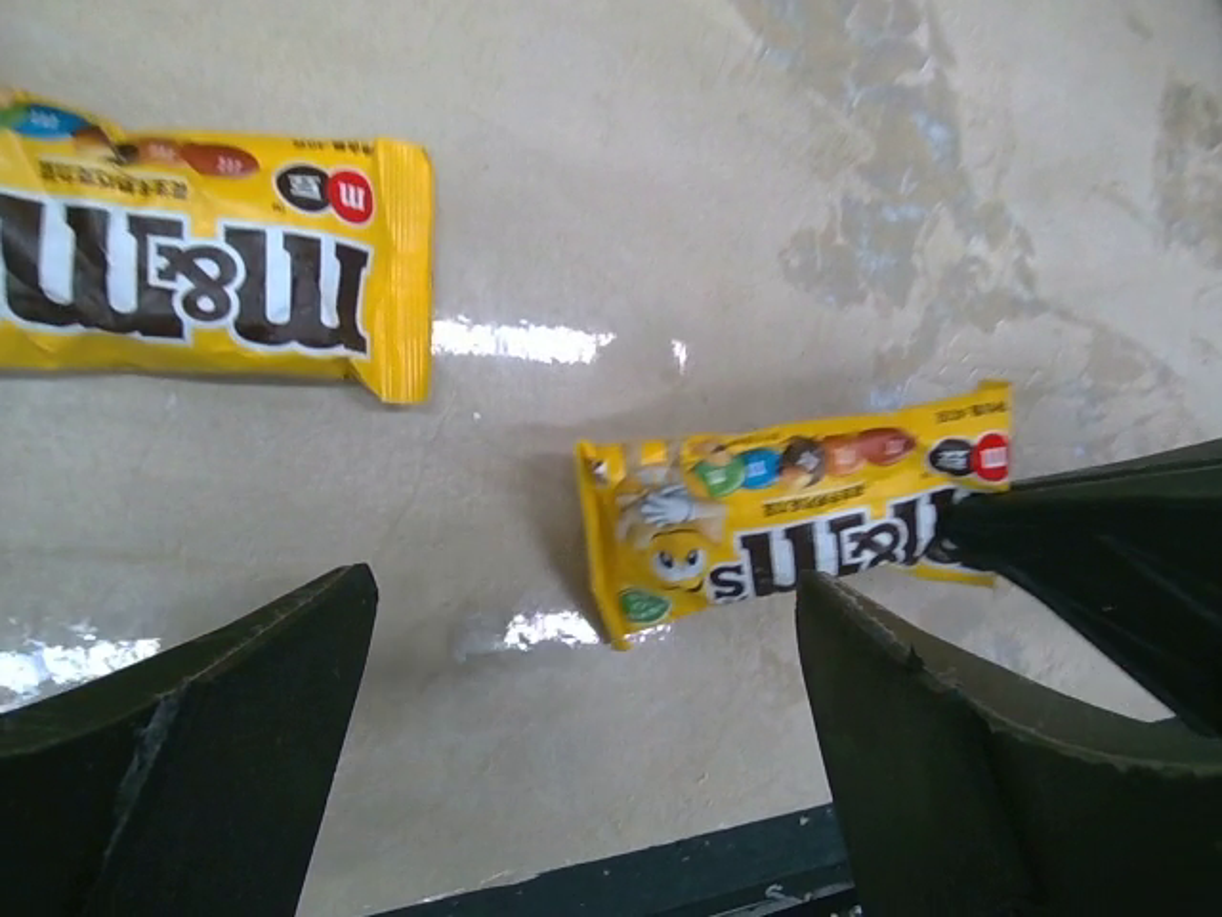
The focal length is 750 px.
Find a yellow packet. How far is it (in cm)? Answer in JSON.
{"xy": [163, 249], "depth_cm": 15.0}
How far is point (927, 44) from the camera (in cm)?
27.1
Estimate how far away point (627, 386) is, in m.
0.22
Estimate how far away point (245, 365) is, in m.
0.16
